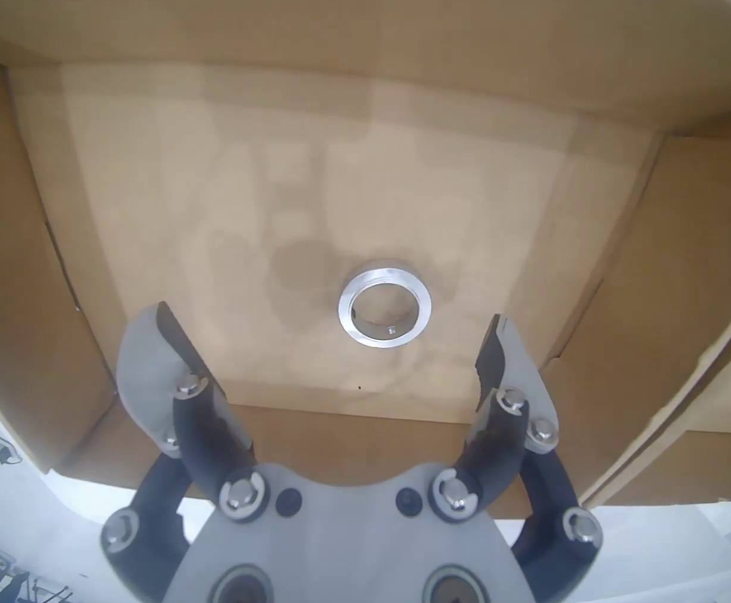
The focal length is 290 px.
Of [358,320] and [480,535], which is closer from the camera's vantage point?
[480,535]

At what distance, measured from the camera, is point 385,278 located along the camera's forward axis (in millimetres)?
148

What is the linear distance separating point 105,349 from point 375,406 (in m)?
0.191

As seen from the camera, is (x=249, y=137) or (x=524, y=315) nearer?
(x=249, y=137)

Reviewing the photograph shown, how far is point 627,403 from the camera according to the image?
13.3cm

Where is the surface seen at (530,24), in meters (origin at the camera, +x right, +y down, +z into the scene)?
(0.049, -0.082, 0.079)

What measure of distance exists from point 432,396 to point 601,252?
0.133 meters

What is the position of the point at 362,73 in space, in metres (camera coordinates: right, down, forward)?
(-0.001, -0.094, 0.114)

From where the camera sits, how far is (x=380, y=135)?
0.126 meters

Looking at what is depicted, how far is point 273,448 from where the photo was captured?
18.3cm

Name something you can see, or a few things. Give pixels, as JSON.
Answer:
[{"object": "metal ring", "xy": [385, 270]}]

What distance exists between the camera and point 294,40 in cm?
9.7

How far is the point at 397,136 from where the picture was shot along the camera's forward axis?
0.127m

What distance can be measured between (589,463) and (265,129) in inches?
9.23

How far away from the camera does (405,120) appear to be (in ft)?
0.406

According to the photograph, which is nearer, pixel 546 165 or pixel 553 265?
pixel 546 165

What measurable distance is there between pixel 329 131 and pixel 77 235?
14.9 cm

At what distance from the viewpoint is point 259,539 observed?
52mm
